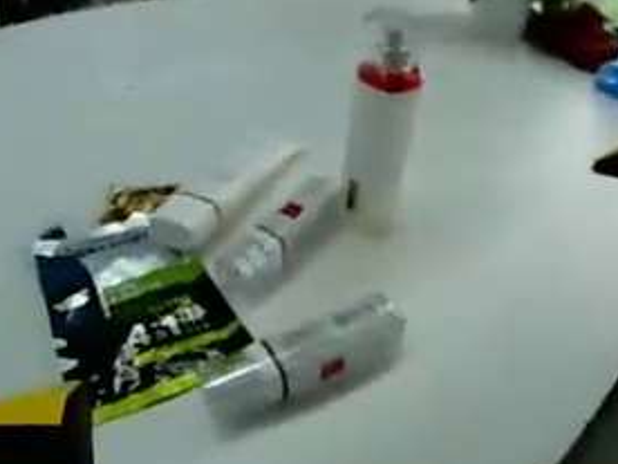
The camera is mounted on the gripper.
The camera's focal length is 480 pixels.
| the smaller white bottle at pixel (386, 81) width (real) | 0.042 m |
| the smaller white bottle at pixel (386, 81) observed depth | 0.309 m |
